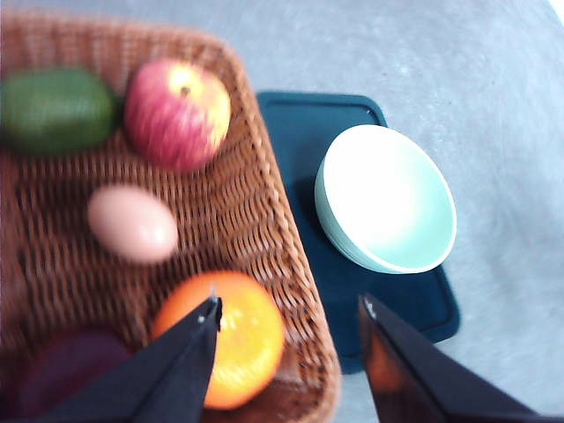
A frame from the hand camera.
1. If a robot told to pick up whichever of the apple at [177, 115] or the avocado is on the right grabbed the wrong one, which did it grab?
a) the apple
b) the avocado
b
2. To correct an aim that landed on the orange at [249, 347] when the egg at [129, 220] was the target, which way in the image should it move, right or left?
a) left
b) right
a
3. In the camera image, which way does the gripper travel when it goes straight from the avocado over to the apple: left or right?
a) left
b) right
b
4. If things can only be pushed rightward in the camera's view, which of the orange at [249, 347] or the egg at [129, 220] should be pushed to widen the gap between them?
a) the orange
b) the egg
a
